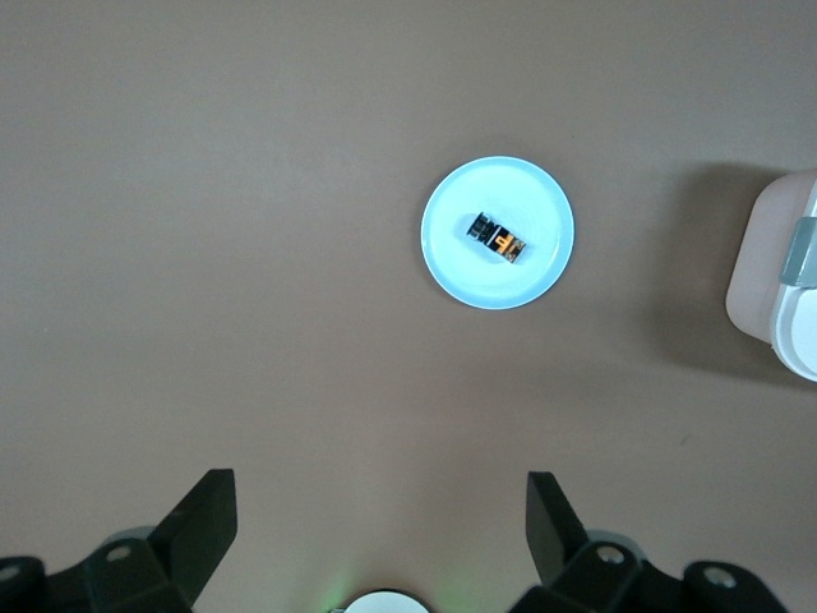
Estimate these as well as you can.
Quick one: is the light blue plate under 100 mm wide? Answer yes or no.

No

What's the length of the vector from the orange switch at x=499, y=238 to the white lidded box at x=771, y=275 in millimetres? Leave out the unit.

288

